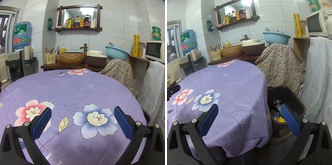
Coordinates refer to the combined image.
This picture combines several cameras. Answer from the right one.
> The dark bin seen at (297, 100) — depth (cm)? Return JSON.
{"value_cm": 40.0}
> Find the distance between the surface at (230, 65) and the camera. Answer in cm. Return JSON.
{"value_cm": 56.4}
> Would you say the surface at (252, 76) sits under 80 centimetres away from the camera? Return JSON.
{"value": true}
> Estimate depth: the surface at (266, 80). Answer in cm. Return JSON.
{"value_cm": 36.3}
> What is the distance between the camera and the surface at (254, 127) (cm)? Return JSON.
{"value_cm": 20.7}
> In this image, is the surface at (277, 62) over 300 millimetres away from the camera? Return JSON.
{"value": true}
